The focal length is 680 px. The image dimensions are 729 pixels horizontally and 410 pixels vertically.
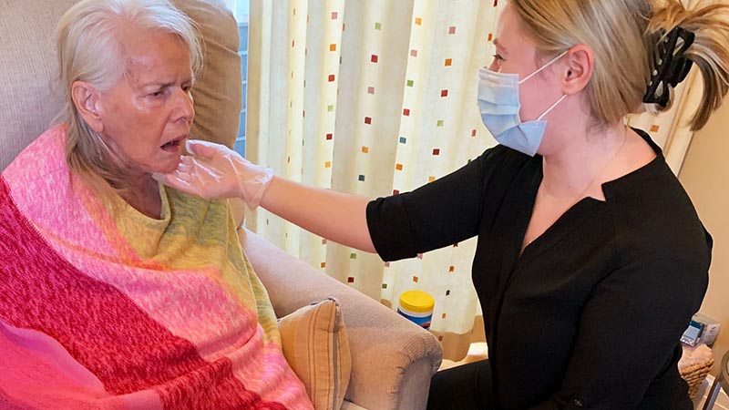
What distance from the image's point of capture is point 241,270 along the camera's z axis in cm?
138

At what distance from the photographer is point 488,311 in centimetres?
132

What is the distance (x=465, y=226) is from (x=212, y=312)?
0.52m

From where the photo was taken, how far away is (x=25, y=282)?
1065mm

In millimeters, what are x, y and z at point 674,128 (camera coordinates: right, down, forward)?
(929, -228, 2033)

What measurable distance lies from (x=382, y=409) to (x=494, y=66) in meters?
0.67

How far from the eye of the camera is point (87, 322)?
3.60 ft

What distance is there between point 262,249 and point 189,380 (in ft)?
1.59

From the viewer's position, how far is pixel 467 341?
233 centimetres

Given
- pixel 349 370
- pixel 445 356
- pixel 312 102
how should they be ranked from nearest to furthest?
pixel 349 370 < pixel 312 102 < pixel 445 356

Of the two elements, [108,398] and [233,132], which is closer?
[108,398]

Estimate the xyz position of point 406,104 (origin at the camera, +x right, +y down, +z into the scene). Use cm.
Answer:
(12, -29, 193)

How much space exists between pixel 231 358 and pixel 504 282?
0.51 metres

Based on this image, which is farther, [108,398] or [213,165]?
[213,165]

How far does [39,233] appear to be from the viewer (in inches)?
42.5

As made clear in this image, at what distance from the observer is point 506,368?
1274 mm

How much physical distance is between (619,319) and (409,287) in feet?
3.80

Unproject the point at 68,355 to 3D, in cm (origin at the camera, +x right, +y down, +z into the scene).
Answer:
(-46, 23, 105)

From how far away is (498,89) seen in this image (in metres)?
1.18

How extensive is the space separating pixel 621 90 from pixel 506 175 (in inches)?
11.5

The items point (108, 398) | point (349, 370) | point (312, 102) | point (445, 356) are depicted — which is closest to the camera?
point (108, 398)

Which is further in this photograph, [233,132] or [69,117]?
[233,132]

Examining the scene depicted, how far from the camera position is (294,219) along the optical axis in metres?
1.38
